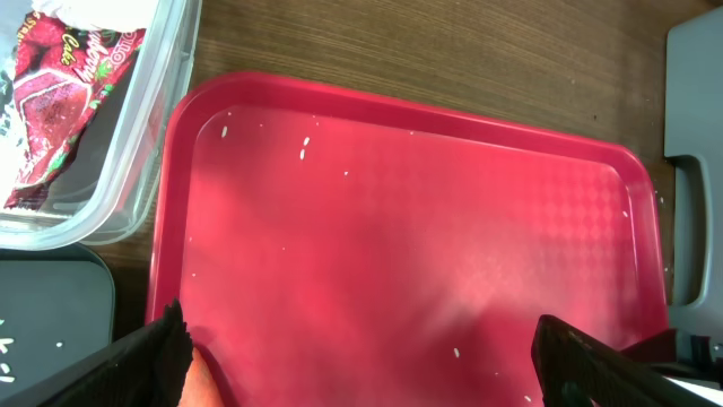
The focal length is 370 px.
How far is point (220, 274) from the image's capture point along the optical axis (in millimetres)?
209

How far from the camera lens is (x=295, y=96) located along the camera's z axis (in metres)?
0.231

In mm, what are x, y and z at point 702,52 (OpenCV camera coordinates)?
(344, -154, 367)

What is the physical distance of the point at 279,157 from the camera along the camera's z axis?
230 mm

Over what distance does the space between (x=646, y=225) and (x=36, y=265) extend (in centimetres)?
45.6

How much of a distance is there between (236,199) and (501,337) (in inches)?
8.38

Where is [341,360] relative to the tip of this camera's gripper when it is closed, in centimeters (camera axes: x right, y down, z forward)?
(-1.2, 6.2, 13.2)

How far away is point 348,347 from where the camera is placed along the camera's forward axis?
0.754ft

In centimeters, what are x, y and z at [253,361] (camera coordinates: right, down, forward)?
(-6.2, 8.9, 20.9)

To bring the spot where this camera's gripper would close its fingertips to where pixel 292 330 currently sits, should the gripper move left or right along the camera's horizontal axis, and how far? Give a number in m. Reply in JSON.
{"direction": "left", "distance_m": 0.041}

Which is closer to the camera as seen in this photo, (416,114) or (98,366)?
(98,366)

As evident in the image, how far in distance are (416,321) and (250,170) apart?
0.485ft

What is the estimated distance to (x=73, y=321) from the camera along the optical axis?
181 mm

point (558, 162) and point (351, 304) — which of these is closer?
point (351, 304)

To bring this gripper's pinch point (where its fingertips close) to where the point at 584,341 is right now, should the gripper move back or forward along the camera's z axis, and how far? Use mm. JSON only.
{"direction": "back", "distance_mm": 20}

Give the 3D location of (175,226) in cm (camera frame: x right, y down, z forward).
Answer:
(-10.1, 1.2, 19.9)

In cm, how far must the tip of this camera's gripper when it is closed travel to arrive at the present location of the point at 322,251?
13.9

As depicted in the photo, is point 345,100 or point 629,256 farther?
point 629,256

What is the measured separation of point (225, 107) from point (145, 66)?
0.364ft

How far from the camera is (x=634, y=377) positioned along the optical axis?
63mm

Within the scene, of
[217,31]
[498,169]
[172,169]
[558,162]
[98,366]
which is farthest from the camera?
[558,162]

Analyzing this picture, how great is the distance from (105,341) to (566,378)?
0.679 feet

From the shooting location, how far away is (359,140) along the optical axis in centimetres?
25.2

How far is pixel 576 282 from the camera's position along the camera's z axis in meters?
0.309

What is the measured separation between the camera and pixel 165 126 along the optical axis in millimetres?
204

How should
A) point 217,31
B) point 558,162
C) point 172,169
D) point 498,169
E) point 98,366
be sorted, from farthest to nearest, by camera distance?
point 558,162, point 498,169, point 217,31, point 172,169, point 98,366

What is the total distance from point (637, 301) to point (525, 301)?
135mm
